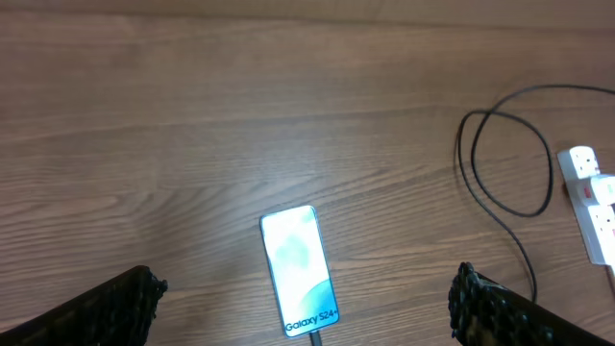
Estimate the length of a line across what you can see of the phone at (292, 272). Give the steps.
Actual size ≈ 7.2 cm
Edges: (272, 277), (325, 265)
Size in the image = √((325 - 272)² + (277 - 265)²) = 54 px
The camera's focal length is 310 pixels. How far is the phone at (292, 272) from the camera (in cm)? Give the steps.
Depth = focal length × actual size / size in the image = 310 × 7.2 / 54 = 41.3 cm
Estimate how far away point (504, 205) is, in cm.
52.3
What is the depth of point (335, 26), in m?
0.511
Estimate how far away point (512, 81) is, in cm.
58.3
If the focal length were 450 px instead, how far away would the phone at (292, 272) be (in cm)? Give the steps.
Depth = focal length × actual size / size in the image = 450 × 7.2 / 54 = 60.0 cm
